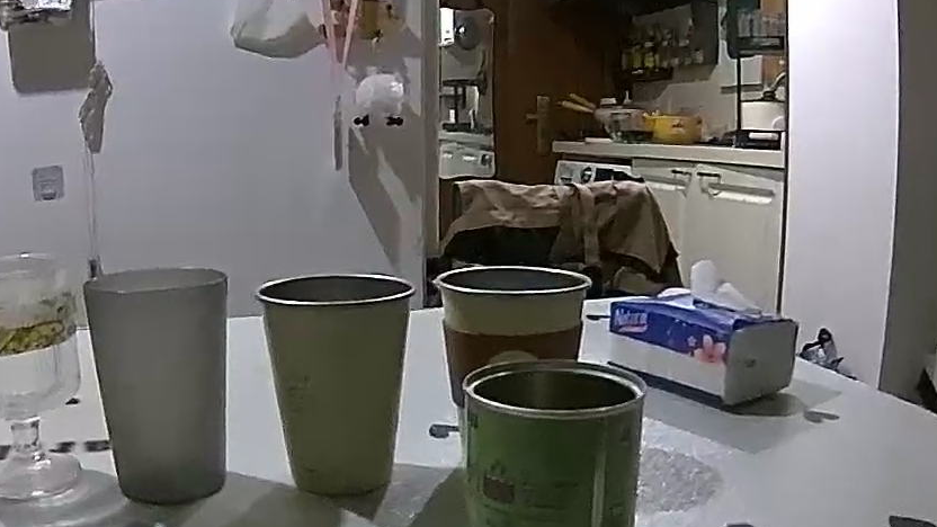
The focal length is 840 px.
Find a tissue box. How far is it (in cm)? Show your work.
Location: (720, 353)
Opposite edges: (689, 393), (709, 304)
Size in the image = sqrt((709 - 689)^2 + (393 - 304)^2) = 91 px
Real size ≈ 6.3 cm
Distance from the camera = focal length * real size / size in the image = 840 * 6.3 / 91 = 58.2 cm
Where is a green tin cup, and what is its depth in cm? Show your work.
Location: (551, 435)
Opposite edges: (465, 484), (636, 484)
Size in the image = 636 - 465 = 171 px
Real size ≈ 6.7 cm
Distance from the camera = focal length * real size / size in the image = 840 * 6.7 / 171 = 32.9 cm
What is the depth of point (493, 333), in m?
0.43
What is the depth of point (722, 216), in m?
2.36
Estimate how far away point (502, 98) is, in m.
3.60
